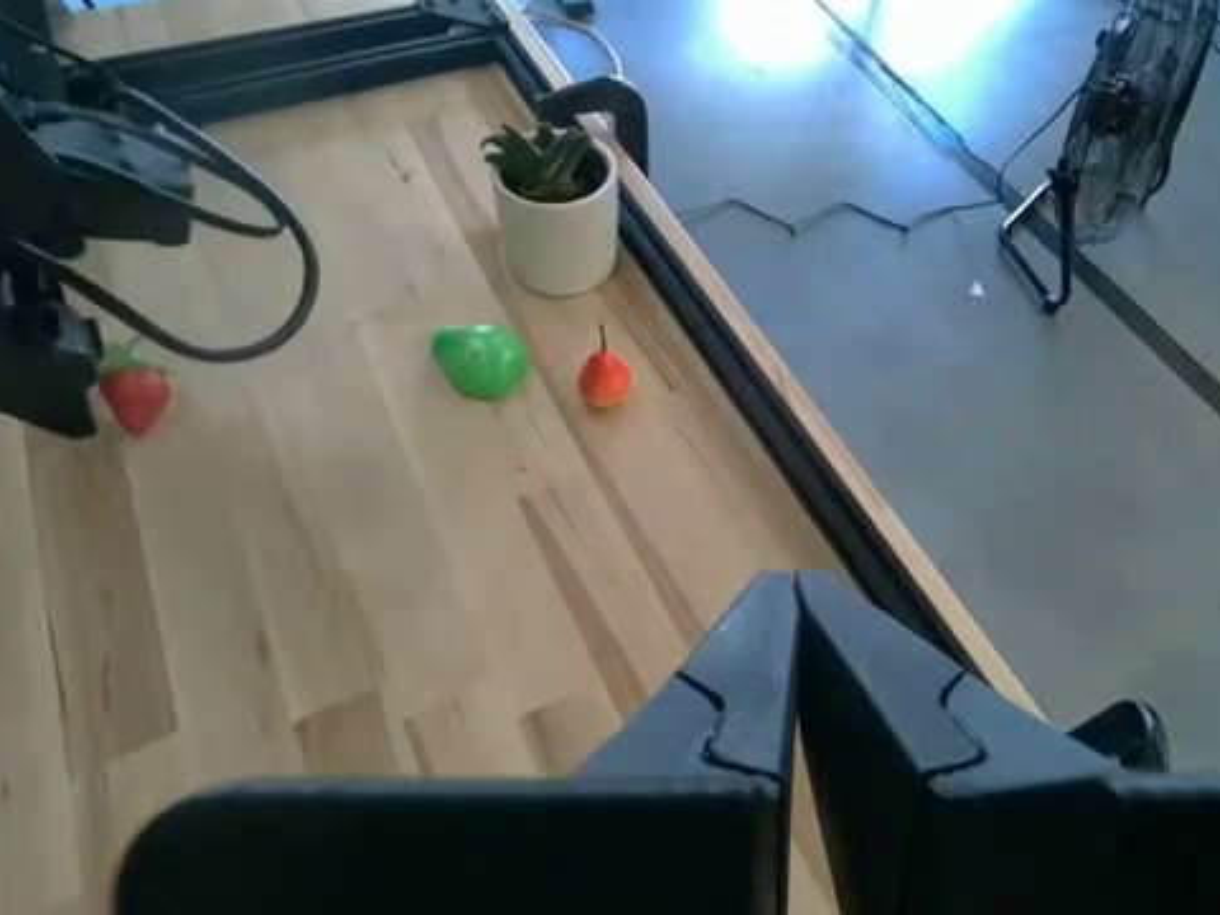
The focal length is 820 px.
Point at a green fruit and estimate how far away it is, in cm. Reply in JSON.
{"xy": [481, 354], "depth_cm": 48.1}
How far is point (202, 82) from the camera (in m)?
0.613
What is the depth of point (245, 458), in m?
0.448
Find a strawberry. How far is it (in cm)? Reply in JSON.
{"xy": [135, 385], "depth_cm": 43.8}
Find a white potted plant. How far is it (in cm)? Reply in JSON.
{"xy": [552, 166], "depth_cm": 48.9}
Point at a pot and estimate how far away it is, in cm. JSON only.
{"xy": [560, 237], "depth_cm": 49.6}
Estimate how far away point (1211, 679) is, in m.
1.373
